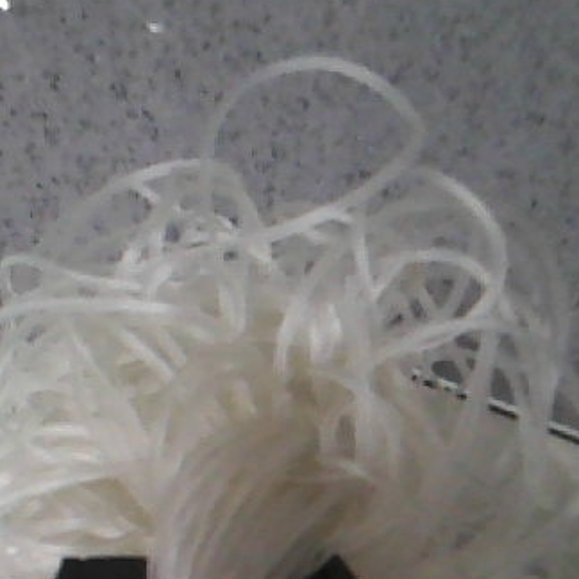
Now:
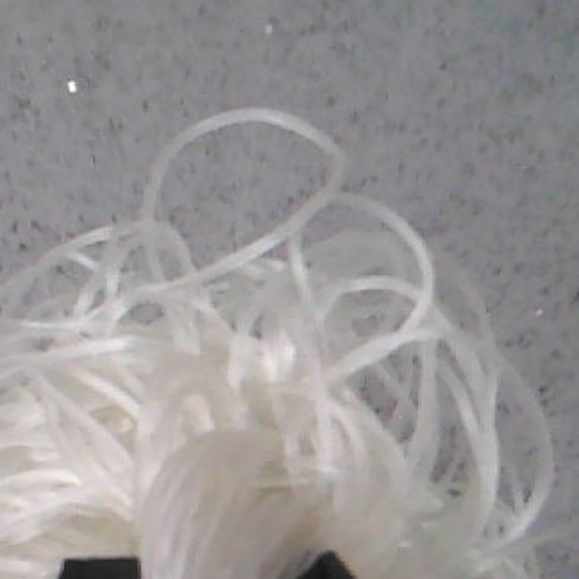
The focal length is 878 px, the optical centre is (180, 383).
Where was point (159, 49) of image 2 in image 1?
out of view
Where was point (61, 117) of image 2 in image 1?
out of view
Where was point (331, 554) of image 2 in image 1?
on the gripper
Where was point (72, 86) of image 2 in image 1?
out of view
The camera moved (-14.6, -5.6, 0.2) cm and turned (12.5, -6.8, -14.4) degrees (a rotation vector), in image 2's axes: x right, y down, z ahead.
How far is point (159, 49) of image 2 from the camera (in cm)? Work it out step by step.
Same point in image 1: out of view, so can't triangulate
Estimated depth ≈ 40.2 cm
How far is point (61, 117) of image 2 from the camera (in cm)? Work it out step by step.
Same point in image 1: out of view, so can't triangulate
Estimated depth ≈ 38.1 cm
